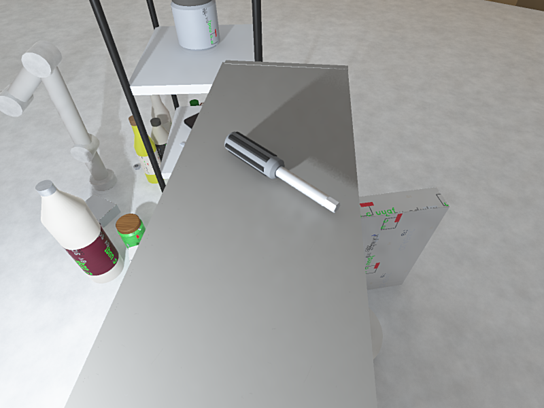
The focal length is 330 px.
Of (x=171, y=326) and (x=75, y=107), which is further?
(x=75, y=107)

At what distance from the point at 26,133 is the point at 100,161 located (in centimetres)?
50.9

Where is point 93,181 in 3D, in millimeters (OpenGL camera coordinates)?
(-562, 72, -1026)

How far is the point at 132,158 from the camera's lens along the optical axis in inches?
45.26

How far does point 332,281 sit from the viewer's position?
0.723ft

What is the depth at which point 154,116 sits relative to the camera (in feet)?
3.515

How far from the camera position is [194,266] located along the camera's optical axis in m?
0.229

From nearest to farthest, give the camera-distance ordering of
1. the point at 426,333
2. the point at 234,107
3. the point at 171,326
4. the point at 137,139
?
the point at 171,326, the point at 234,107, the point at 426,333, the point at 137,139

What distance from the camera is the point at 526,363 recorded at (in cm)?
69.8

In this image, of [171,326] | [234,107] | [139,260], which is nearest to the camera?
[171,326]

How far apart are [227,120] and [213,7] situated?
431 millimetres

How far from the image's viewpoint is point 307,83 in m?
0.395

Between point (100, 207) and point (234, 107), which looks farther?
point (100, 207)

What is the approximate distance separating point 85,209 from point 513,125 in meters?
1.482

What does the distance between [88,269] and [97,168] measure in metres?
0.356

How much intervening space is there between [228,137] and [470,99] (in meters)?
1.454

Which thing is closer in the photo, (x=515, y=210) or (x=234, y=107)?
(x=234, y=107)

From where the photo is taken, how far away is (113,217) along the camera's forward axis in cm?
96.6

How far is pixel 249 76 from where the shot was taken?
0.408m

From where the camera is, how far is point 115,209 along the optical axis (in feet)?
3.153

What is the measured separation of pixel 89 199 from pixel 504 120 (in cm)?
153.0

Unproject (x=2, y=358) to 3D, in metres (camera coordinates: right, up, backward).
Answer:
(-0.590, -0.337, -0.713)

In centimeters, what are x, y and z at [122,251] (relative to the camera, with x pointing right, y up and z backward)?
(-41.0, -13.0, -89.4)
